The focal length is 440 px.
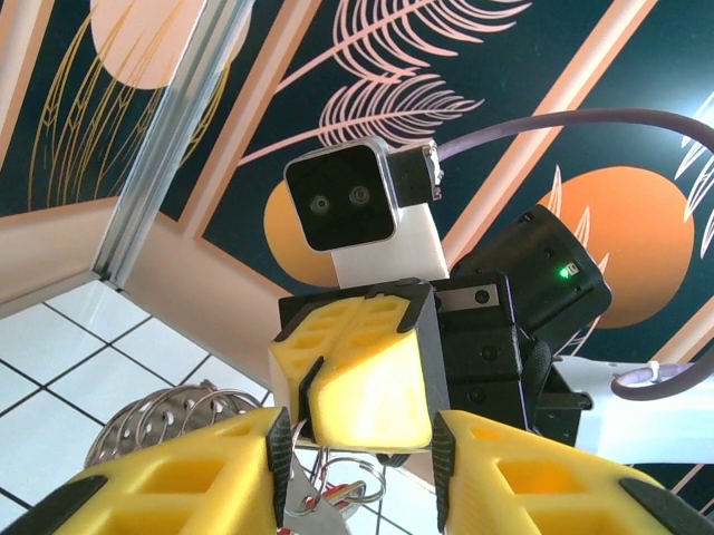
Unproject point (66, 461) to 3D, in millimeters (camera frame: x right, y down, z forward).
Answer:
(-264, 176, 400)

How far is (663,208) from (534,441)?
638mm

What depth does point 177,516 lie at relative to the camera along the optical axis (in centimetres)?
5.8

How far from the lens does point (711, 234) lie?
0.58 metres

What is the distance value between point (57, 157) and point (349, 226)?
1.456 feet

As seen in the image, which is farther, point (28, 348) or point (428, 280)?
point (28, 348)

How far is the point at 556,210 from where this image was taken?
0.60m

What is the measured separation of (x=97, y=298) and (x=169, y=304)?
0.425ft

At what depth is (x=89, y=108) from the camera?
1.569 feet

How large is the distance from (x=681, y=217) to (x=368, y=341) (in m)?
0.62

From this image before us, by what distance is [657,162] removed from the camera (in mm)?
562

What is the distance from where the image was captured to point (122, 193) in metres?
0.64

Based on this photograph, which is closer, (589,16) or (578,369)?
(578,369)

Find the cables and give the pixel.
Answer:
[580, 115]

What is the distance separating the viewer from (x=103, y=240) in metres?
0.67

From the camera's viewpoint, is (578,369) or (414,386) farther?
(578,369)

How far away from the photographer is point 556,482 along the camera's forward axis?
0.228ft

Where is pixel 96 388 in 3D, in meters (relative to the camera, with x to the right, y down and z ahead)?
(-0.285, 0.131, 0.482)
